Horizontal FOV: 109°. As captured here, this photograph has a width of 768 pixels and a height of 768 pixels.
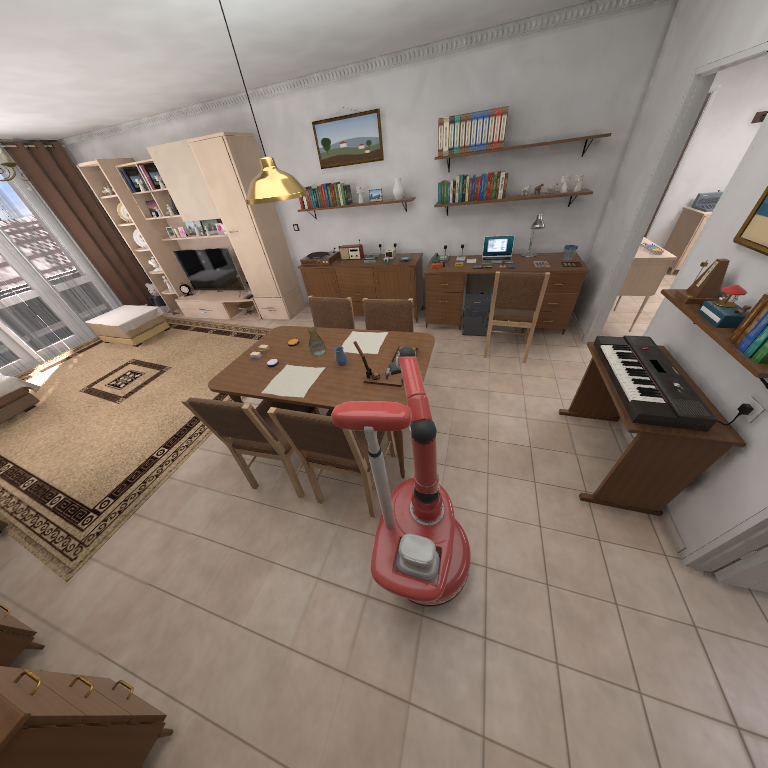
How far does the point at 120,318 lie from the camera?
412.5 cm

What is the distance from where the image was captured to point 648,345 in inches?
63.99

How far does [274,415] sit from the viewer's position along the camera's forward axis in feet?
4.314

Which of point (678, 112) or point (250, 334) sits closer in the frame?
point (678, 112)

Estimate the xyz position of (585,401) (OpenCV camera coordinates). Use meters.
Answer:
(1.575, 0.137, 2.122)

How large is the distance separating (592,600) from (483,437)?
1076mm

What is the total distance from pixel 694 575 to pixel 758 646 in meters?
0.265

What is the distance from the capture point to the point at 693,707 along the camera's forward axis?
3.515 ft

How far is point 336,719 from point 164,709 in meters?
0.792

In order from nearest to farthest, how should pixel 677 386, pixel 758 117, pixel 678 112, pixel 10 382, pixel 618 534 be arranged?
pixel 677 386, pixel 618 534, pixel 678 112, pixel 10 382, pixel 758 117

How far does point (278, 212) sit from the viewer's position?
12.484ft

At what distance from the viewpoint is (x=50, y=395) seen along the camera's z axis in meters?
3.359

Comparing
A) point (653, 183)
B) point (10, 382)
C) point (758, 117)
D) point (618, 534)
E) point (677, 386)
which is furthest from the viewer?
point (758, 117)

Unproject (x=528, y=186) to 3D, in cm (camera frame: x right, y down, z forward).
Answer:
(147.7, -201.8, 277.4)

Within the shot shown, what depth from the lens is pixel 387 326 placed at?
7.613 feet

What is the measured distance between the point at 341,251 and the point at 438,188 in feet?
4.552

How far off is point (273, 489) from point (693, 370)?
2.718m

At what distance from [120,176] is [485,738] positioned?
21.353 feet

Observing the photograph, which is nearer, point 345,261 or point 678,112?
point 678,112

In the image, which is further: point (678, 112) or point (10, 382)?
point (10, 382)

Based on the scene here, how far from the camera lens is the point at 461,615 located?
1.358 m

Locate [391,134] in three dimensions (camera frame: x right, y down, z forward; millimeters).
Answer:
(81, -2689, 2926)

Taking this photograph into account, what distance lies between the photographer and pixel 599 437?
2.059 metres
